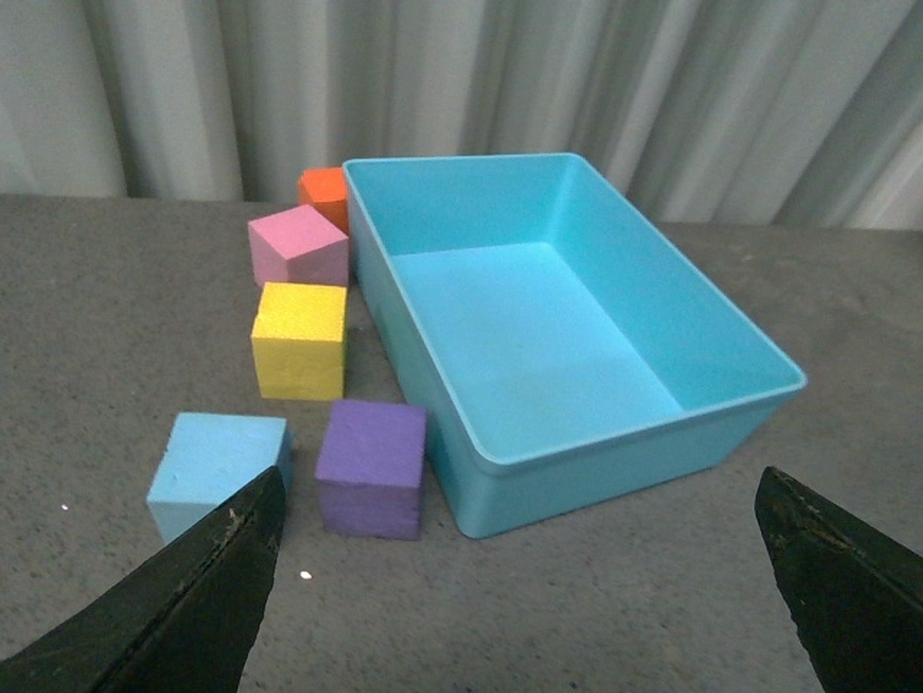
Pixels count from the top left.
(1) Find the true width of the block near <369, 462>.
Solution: 5.8 cm.
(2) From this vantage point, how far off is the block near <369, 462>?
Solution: 31.9 cm.
